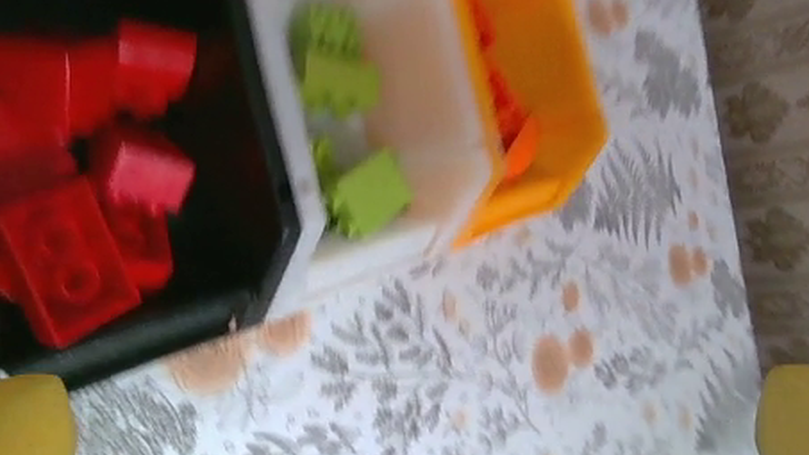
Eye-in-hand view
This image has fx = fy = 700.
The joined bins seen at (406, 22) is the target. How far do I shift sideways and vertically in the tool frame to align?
You'd move 0.001 metres left and 0.026 metres down.
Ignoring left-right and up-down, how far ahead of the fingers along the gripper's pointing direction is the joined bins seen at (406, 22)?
About 0.280 metres, forward only.
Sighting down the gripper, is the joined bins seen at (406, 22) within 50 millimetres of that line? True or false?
true
